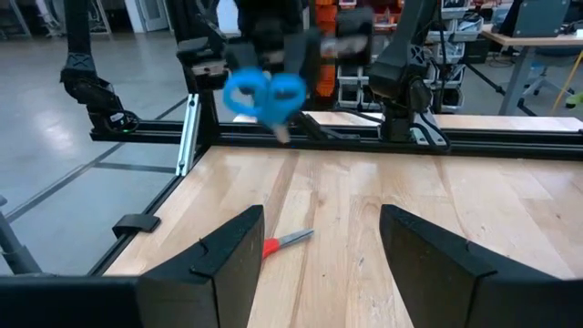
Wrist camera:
1. Leaving out the nearer of the red scissors at column 274, row 244 and the blue scissors at column 271, row 108 to the camera, is the red scissors at column 274, row 244 the one left?
[A] yes
[B] no
[A] yes
2. Once the picture is rotated 180 degrees, which would have the smaller top-origin y pixel value, the red scissors at column 274, row 244 or the blue scissors at column 271, row 108?
[A] the red scissors
[B] the blue scissors
[A] the red scissors
